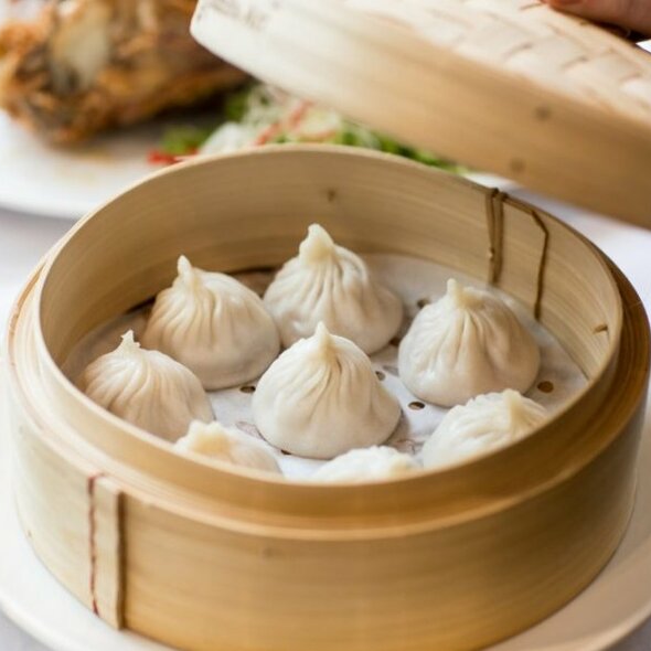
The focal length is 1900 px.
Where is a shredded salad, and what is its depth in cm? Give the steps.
Location: (278, 128)
Edge pixels: (168, 128), (463, 168)
Size in pixels = √((463 − 168)² + (168 − 128)²) = 298 px
Actual size ≈ 13.1 cm
Distance from the camera = focal length × actual size / size in pixels = 1900 × 13.1 / 298 = 83.5 cm
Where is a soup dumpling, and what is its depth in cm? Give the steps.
Location: (467, 349)
Edge pixels: (399, 355), (535, 341)
Size in pixels = √((535 − 399)² + (355 − 341)²) = 137 px
Actual size ≈ 4.5 cm
Distance from the camera = focal length × actual size / size in pixels = 1900 × 4.5 / 137 = 62.4 cm
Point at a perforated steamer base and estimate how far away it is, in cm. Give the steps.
Location: (385, 360)
Edge pixels: (63, 364), (566, 355)
Size in pixels = √((566 − 63)² + (364 − 355)²) = 503 px
Actual size ≈ 16.9 cm
Distance from the camera = focal length × actual size / size in pixels = 1900 × 16.9 / 503 = 63.8 cm
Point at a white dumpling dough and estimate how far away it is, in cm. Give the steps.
Location: (323, 399)
Edge pixels: (254, 394), (398, 405)
Size in pixels = √((398 − 254)² + (405 − 394)²) = 144 px
Actual size ≈ 4.6 cm
Distance from the camera = focal length × actual size / size in pixels = 1900 × 4.6 / 144 = 60.7 cm
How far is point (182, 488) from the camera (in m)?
0.519
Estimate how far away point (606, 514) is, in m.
0.549
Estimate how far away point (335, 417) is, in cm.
59.9
